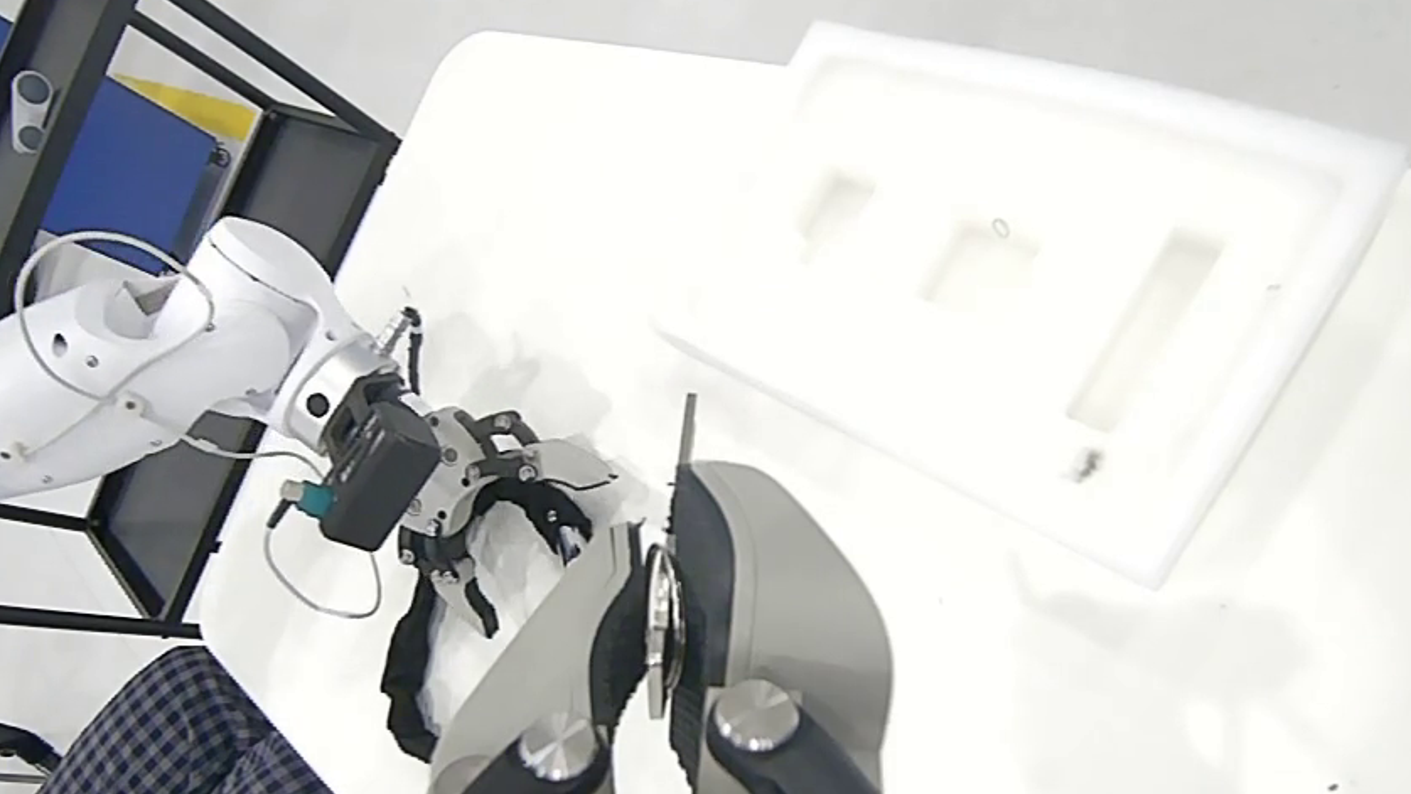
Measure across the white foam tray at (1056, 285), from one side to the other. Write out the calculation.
Actual size: about 21.1 cm
Opposite edges: (915, 466), (1116, 76)
Size in the image = sqrt((1116 - 915)^2 + (466 - 76)^2) = 439 px
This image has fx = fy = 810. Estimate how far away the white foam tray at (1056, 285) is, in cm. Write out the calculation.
Depth = focal length * actual size / size in the image = 810 * 21.1 / 439 = 38.9 cm
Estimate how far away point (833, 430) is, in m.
0.460
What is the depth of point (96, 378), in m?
0.431
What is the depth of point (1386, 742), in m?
0.308
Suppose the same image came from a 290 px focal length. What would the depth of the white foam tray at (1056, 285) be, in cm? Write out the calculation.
Depth = focal length * actual size / size in the image = 290 * 21.1 / 439 = 13.9 cm
